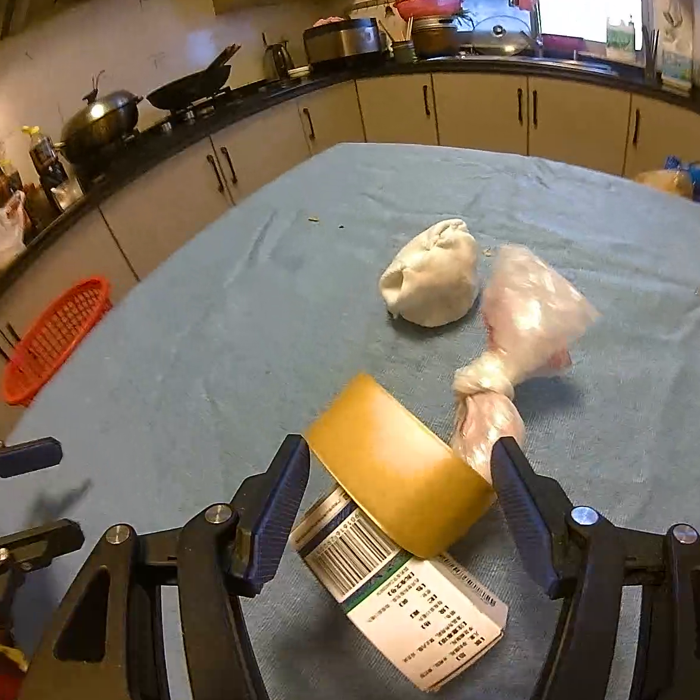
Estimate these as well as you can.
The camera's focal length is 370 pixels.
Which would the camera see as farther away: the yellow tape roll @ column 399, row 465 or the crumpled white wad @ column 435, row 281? The crumpled white wad is more distant.
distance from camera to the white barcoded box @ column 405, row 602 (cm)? Close to 9.7 centimetres.
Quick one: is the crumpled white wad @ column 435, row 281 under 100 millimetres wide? yes
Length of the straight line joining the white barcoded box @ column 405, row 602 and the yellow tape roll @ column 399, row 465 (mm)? Straight line: 47 millimetres.
